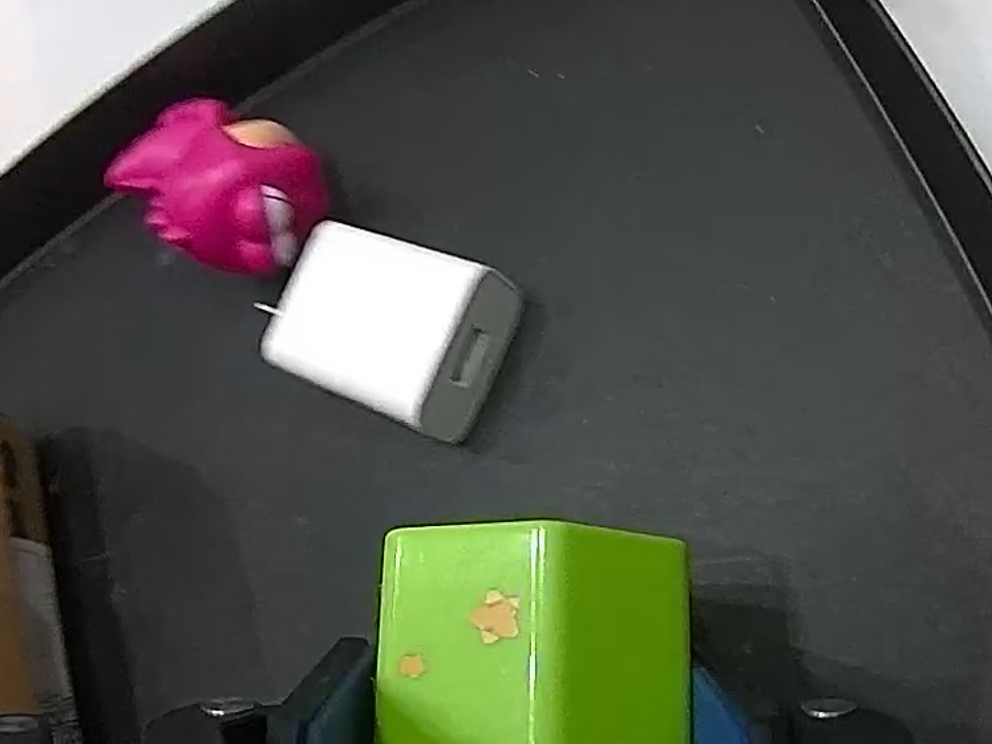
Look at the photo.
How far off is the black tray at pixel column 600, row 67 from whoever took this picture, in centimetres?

22.6 cm.

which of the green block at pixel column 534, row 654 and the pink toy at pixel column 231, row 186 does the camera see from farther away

The pink toy.

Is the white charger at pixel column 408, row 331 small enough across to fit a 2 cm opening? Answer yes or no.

No.

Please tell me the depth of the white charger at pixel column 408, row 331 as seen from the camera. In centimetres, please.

20.5 cm.

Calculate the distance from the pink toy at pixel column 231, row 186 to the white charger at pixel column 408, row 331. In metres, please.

0.059 m.

